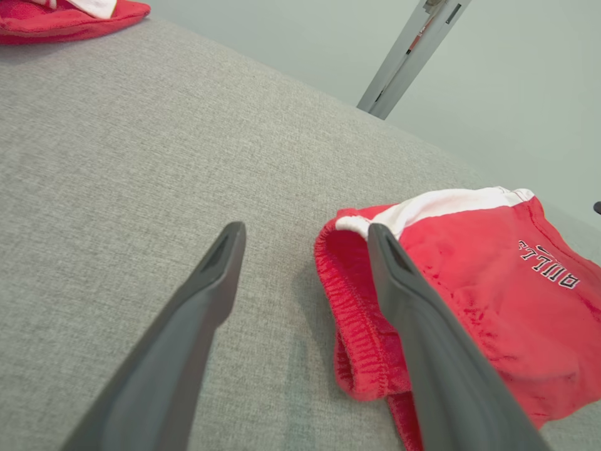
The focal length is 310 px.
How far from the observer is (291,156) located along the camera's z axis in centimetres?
24.1

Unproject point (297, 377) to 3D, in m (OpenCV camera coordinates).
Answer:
(-0.001, 0.072, 0.147)

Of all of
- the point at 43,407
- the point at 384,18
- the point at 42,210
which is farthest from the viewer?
the point at 384,18

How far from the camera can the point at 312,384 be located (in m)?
0.148

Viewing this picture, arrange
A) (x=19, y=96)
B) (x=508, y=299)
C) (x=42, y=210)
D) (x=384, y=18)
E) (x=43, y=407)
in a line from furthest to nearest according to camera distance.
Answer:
(x=384, y=18) → (x=508, y=299) → (x=19, y=96) → (x=42, y=210) → (x=43, y=407)

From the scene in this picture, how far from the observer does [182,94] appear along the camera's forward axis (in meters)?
0.237

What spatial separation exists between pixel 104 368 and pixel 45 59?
0.220 metres

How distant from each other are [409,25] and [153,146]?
56.6cm

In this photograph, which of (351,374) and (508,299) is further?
(508,299)

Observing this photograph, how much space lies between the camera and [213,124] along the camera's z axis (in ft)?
0.749

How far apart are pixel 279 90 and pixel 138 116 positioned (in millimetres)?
156

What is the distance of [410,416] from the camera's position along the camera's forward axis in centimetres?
14.8

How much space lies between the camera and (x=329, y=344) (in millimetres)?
162

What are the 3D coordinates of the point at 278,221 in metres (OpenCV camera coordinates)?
(-0.013, -0.003, 0.196)

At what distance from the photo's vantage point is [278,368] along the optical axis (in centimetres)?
14.6

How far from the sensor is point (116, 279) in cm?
13.9

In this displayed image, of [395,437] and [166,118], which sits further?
[166,118]

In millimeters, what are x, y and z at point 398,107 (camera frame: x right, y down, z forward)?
(218, -262, 667)

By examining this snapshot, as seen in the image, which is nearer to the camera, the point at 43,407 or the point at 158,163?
the point at 43,407

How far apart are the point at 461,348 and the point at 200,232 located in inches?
5.51

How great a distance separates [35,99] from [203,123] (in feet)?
0.338

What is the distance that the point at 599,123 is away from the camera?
0.666 metres

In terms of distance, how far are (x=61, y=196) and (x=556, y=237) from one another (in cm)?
43.3
